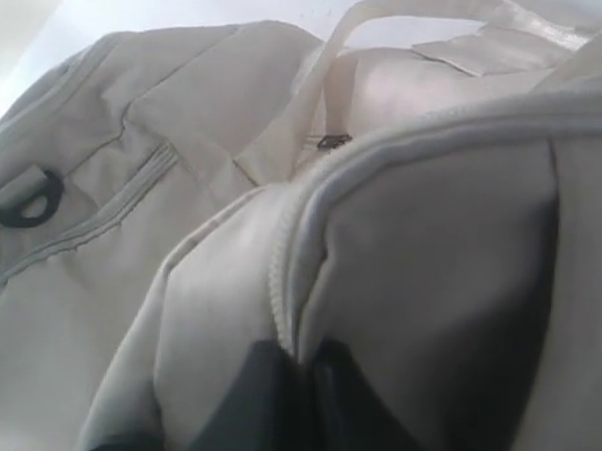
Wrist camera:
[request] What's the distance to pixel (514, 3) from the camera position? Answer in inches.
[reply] 16.8
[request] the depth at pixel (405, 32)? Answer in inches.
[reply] 19.0
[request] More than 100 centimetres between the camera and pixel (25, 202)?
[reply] no
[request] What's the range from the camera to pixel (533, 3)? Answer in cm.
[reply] 42.2
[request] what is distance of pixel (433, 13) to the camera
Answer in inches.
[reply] 18.6
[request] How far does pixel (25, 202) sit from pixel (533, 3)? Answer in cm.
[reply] 36.3
